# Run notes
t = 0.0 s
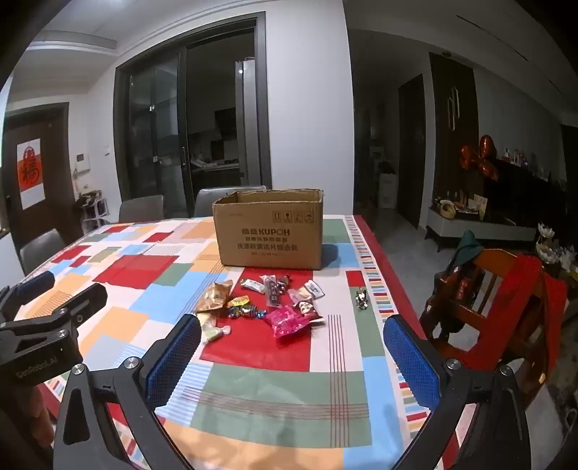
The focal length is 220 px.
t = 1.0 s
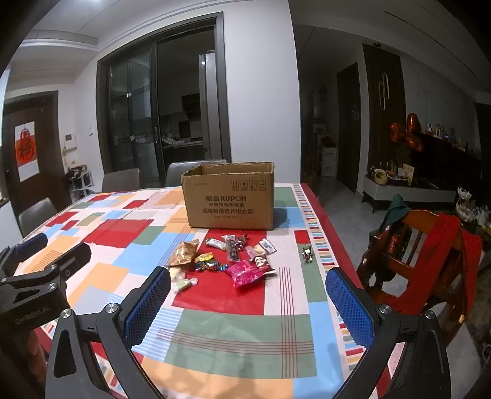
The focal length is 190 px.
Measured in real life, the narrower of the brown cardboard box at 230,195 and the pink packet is the pink packet.
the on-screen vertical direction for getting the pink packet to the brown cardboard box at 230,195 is up
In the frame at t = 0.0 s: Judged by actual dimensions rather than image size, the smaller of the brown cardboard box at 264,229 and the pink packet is the pink packet.
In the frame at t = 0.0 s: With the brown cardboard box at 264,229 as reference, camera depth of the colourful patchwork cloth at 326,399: closer.
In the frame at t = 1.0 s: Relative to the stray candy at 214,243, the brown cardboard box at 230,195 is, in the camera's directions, 3.7 cm right, 11.0 cm up and 2.6 cm forward.
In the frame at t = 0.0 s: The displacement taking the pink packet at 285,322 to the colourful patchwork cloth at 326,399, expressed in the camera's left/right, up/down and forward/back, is 4.9 cm right, 7.1 cm down and 9.2 cm back.
